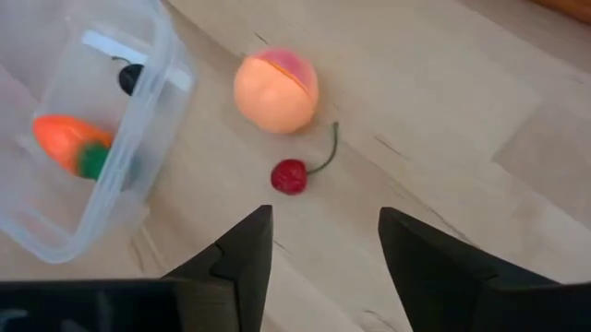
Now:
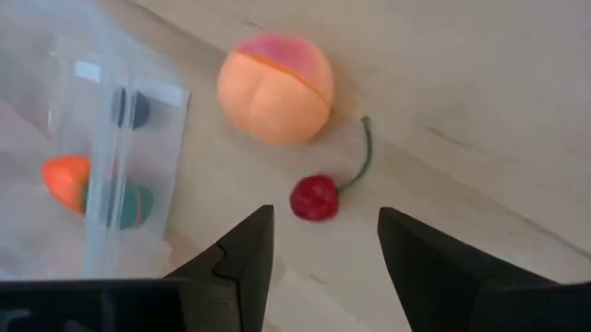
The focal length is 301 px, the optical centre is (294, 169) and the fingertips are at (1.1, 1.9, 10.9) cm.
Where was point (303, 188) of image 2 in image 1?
[283, 168]
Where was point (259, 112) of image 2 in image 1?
[265, 105]
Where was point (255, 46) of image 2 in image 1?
[271, 57]
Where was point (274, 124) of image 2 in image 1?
[275, 114]
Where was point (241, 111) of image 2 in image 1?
[251, 103]
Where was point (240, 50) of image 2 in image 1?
[260, 56]
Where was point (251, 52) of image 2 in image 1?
[268, 59]
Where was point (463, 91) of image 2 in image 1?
[404, 116]
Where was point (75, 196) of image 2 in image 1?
[71, 156]
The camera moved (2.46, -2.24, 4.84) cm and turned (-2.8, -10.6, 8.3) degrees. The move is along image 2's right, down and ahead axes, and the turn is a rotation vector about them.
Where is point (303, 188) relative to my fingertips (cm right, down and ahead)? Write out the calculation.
In image 1: (283, 168)
Lens distortion: small
Corrected for the turn = (283, 168) rotated by (2.8, 10.6, -8.3) degrees = (338, 151)
Parallax in y = 151 - 188 = -37 px
Pixels from centre = 151 - 169 = -18 px
Depth = (focal length * move down - pixels from centre * move ahead) / parallax = (301 * (-2.24) - (-18) * 4.84) / (-37) = (-674.24 - (-87.12)) / (-37) = -587.12 / (-37) = 15.9 cm
Right of the camera = (x - centre x) * depth / focal length = (303 - 294) * 15.9 / 301 = 0.5 cm
Down from the camera = (y - centre y) * depth / focal length = (188 - 169) * 15.9 / 301 = 1.0 cm
From the fingertips = (right, down, depth) - fingertips = (0.5, 1.0, 15.9) - (1.1, 1.9, 10.9) = (-0.6, -0.9, 5.0) cm
Between the fingers? no
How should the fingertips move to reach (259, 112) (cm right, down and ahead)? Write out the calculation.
In image 1: (265, 105)
Lens distortion: small
Corrected for the turn = (265, 105) rotated by (2.8, 10.6, -8.3) degrees = (311, 91)
Parallax in x = 311 - 259 = 52 px
Pixels from centre = 311 - 294 = 17 px
Depth = (focal length * move right - pixels from centre * move ahead) / parallax = (301 * 2.46 - 17 * 4.84) / 52 = (740.46 - 82.28) / 52 = 658.18 / 52 = 12.7 cm
Right of the camera = (x - centre x) * depth / focal length = (259 - 294) * 12.7 / 301 = -1.5 cm
Down from the camera = (y - centre y) * depth / focal length = (112 - 169) * 12.7 / 301 = -2.4 cm
From the fingertips = (right, down, depth) - fingertips = (-1.5, -2.4, 12.7) - (1.1, 1.9, 10.9) = (-2.6, -4.3, 1.8) cm
Between the fingers? no
